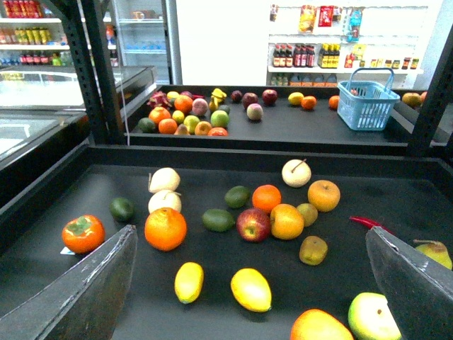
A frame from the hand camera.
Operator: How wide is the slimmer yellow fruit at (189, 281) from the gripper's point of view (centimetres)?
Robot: about 5.6 centimetres
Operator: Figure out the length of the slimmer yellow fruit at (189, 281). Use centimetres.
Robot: about 8.1 centimetres
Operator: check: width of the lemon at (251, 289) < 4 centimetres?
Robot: nope
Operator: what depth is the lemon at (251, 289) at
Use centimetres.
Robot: about 53.3 centimetres
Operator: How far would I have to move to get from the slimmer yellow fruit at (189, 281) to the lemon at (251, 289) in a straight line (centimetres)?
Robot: about 12.2 centimetres
